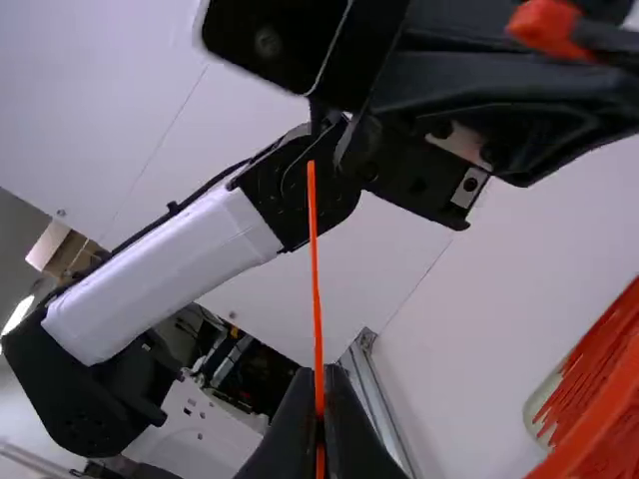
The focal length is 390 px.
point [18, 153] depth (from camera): 72 centimeters
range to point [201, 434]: 34 centimeters
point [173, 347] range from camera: 169 centimeters
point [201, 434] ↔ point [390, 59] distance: 34 centimeters
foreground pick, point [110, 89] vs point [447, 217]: Point [447, 217]
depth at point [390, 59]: 13 centimeters
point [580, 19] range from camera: 7 centimeters
